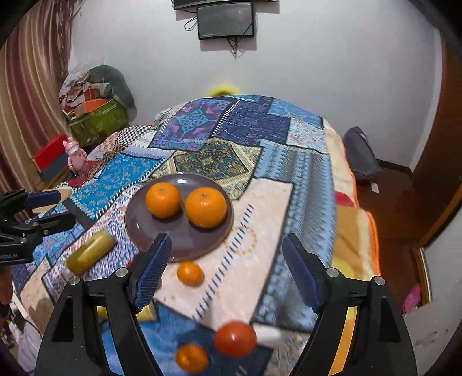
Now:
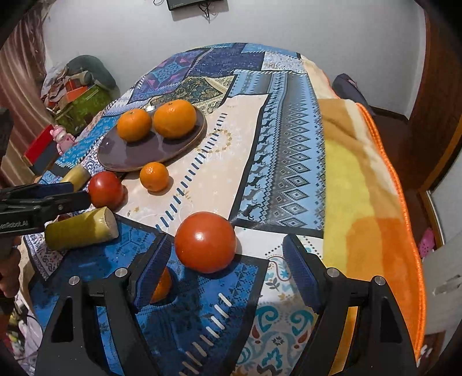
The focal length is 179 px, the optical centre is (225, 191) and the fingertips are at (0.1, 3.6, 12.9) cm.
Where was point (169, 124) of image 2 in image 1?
[201, 218]
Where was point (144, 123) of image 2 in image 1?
[175, 205]
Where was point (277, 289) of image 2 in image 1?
[277, 366]
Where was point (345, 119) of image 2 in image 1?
[355, 237]
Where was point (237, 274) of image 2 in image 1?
[253, 356]
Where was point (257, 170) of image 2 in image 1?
[275, 282]
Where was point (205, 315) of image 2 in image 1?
out of view
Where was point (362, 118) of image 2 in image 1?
[369, 234]
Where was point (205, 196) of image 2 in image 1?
[233, 298]
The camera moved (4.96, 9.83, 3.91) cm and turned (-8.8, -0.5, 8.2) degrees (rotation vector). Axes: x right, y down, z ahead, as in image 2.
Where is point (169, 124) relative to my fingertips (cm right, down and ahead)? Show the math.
Match in image 1: (201, 218)
Lens distortion: too large to triangulate
Depth by eye ≈ 23.2 cm
Right of the camera ≈ -8.0 cm
Down from the camera ≈ -9.5 cm
From the fingertips = (right, down, depth) − fingertips = (-8.0, -9.5, 23.2) − (0.1, 3.6, 12.9) = (-8.1, -13.1, 10.3) cm
Would closing now pinch that exact spot? no
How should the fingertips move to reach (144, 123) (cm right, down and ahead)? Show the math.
Match in image 1: (175, 205)
Lens distortion: too large to triangulate
Depth by eye ≈ 25.2 cm
Right of the camera ≈ -13.0 cm
Down from the camera ≈ -10.9 cm
From the fingertips = (right, down, depth) − fingertips = (-13.0, -10.9, 25.2) − (0.1, 3.6, 12.9) = (-13.1, -14.5, 12.3) cm
Would closing now pinch that exact spot? no
